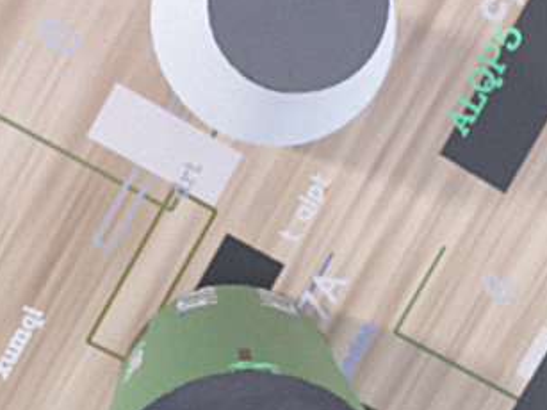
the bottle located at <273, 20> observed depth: 15.4 centimetres.
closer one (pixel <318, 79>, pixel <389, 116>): Pixel <318, 79>.
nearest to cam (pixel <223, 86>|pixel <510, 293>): Pixel <223, 86>.
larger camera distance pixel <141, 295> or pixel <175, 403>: Pixel <141, 295>.
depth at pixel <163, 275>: 31.2 centimetres.
